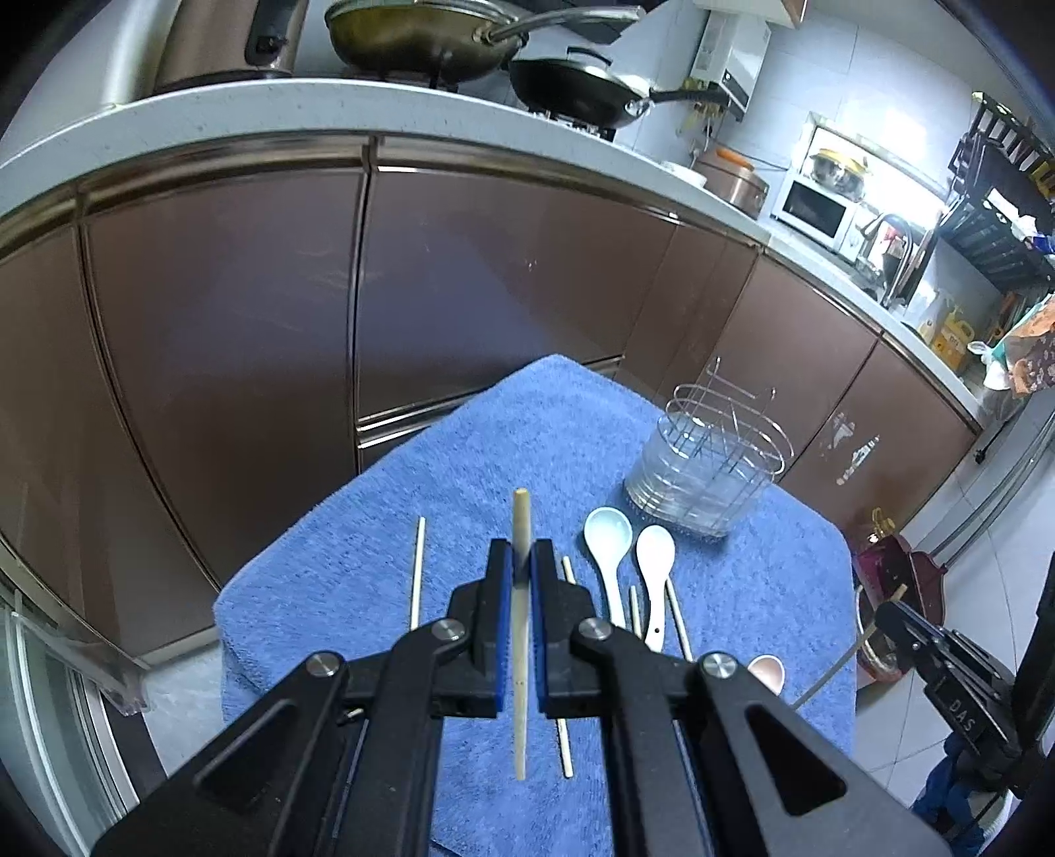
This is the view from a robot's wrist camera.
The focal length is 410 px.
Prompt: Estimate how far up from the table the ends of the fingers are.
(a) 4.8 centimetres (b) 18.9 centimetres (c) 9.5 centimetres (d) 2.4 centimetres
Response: b

